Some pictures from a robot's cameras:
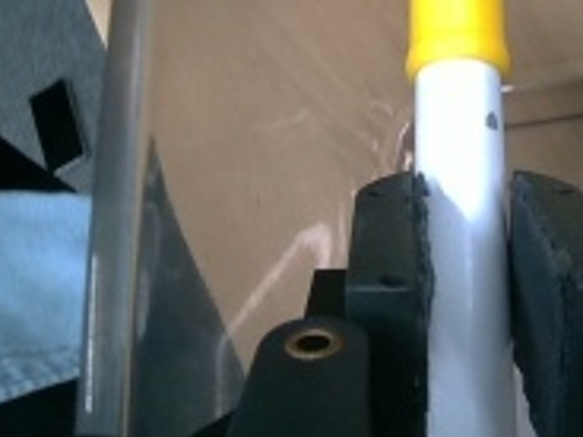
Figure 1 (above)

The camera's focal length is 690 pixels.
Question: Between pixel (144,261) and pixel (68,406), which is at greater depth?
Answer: Comparing pixel (144,261) with pixel (68,406), the object at greater depth is pixel (68,406).

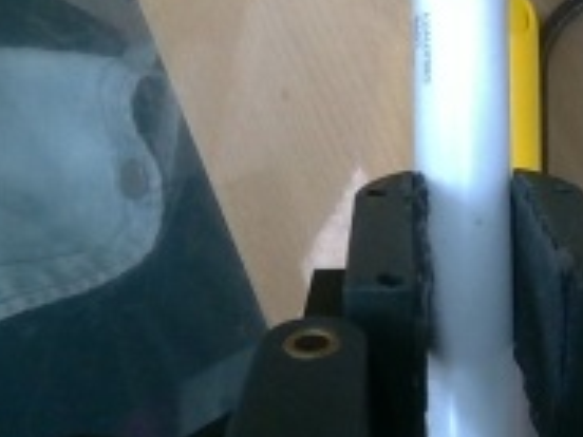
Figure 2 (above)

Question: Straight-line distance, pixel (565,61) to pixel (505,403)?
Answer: Going straight from pixel (565,61) to pixel (505,403) covers 3.2 inches.

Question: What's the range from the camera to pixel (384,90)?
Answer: Measured from the camera, pixel (384,90) is 6.4 inches away.

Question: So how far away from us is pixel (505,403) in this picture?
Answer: The z-distance from the camera to pixel (505,403) is 3.6 inches.

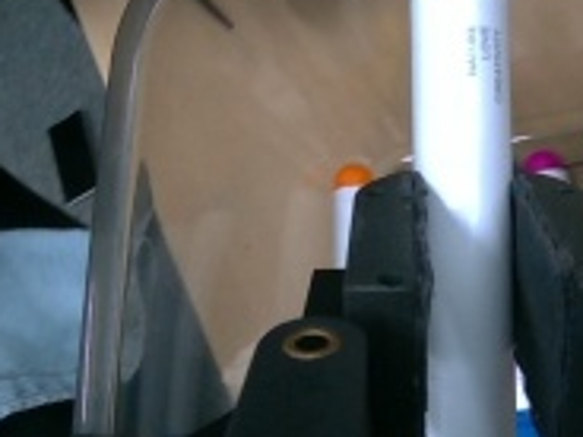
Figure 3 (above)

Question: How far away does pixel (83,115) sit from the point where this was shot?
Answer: Looking through the camera, pixel (83,115) is about 45.4 inches away.

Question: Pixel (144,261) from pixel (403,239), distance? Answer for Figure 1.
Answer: Pixel (144,261) and pixel (403,239) sit about 2.3 inches from each other.

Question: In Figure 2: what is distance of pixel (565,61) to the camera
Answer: The depth of pixel (565,61) is 5.5 inches.

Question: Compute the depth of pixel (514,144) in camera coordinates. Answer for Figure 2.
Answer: From where the picture was taken, pixel (514,144) is about 5.1 inches away.

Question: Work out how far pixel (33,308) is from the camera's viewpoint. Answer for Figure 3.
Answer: Looking through the camera, pixel (33,308) is about 16.0 inches away.

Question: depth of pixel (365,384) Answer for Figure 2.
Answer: From where the picture was taken, pixel (365,384) is about 2.6 inches away.

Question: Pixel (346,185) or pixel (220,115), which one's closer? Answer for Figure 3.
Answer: Between pixel (220,115) and pixel (346,185), the one that comes first in depth is pixel (220,115).

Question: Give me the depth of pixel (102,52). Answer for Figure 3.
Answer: The depth at pixel (102,52) is 14.0 inches.

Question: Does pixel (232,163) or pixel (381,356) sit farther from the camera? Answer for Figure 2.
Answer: Depth comparison of pixel (232,163) and pixel (381,356): the farther is pixel (232,163).

